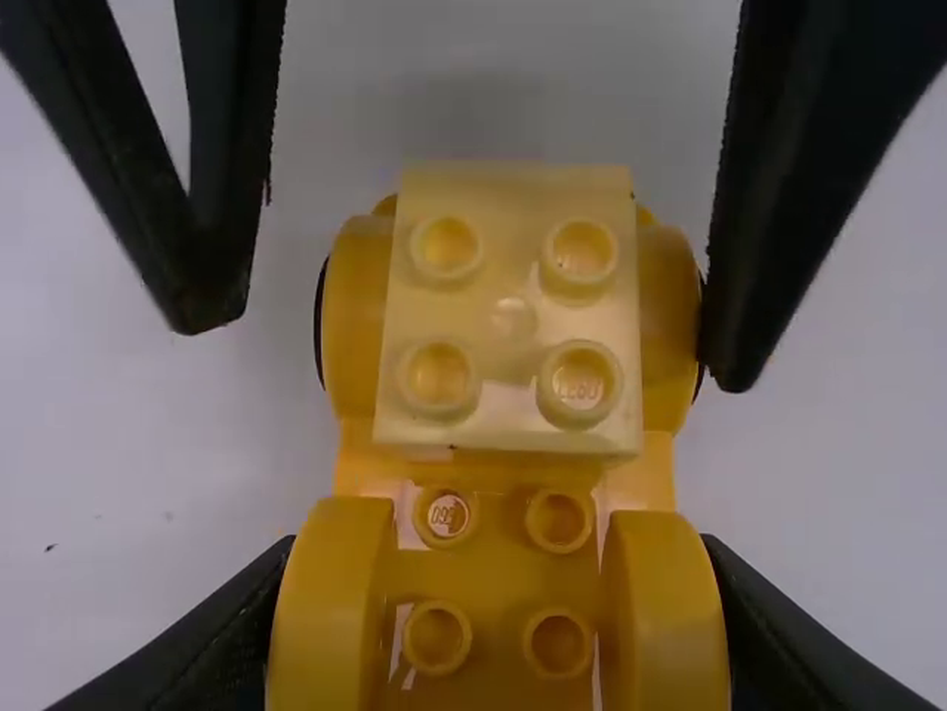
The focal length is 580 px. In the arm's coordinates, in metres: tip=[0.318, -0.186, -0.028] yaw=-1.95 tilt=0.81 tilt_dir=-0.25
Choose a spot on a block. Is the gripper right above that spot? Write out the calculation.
Block: at (511, 348)
Spot straight below the gripper: (496, 570)
Offset right in the picture ≈ 0.008 m
Offset up in the picture ≈ 0.027 m
Picture right, in the arm's axes = (cos(yaw), sin(yaw)) = (cos(-1.95), sin(-1.95)) = (-0.370, -0.929)
Picture up, in the arm's axes = (-sin(yaw), cos(yaw)) = (0.929, -0.370)
Move = offset right · picture right + offset up · picture up = 0.008 · (-0.370, -0.929) + 0.027 · (0.929, -0.370) = (0.022, -0.017) m
Goal = tip + move = (0.318, -0.186) + (0.022, -0.017) = (0.340, -0.203) m
Distance to move = √(0.022² + (-0.017)²) = 0.028 m
Lined up (within 0.02 m)? 0.028 ≥ 0.02, so no
